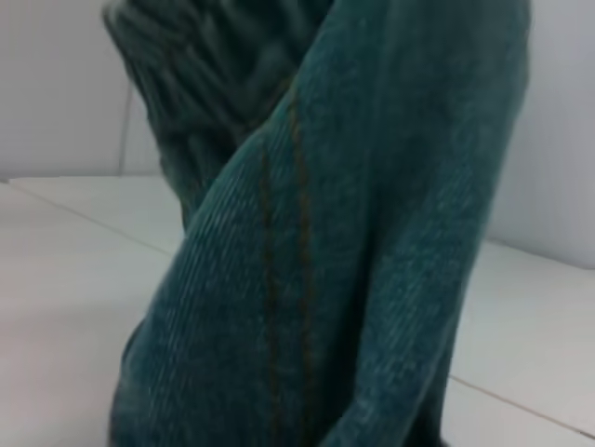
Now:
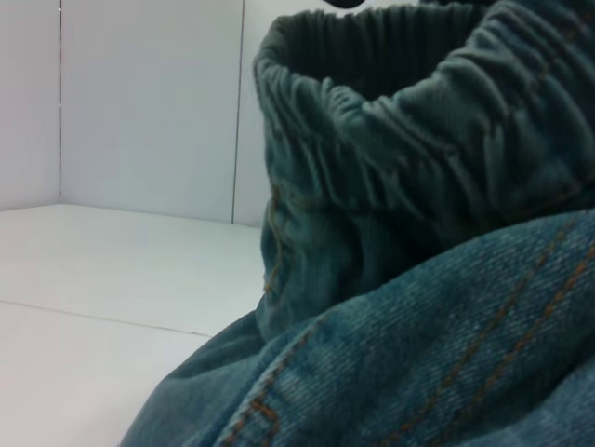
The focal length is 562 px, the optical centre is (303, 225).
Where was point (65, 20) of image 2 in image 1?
out of view
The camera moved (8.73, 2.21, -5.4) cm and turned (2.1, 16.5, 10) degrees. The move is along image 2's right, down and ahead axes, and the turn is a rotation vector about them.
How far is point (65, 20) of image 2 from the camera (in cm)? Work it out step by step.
In image 1: out of view, so can't triangulate
Depth ≈ 111.5 cm
